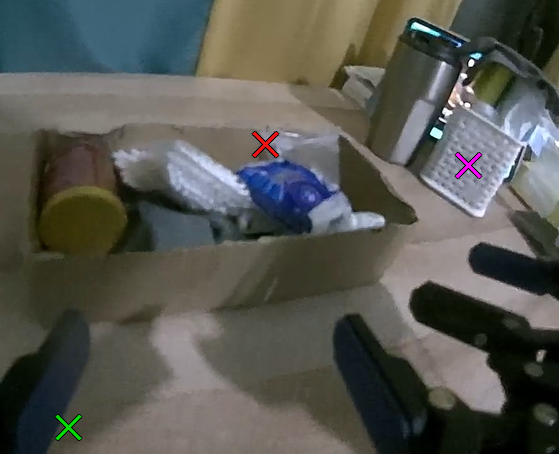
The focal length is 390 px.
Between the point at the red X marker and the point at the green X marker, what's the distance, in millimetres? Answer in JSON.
{"value_mm": 248}
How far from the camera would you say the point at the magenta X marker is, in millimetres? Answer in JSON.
{"value_mm": 425}
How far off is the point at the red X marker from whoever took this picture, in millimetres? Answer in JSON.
{"value_mm": 311}
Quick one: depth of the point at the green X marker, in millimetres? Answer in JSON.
{"value_mm": 161}
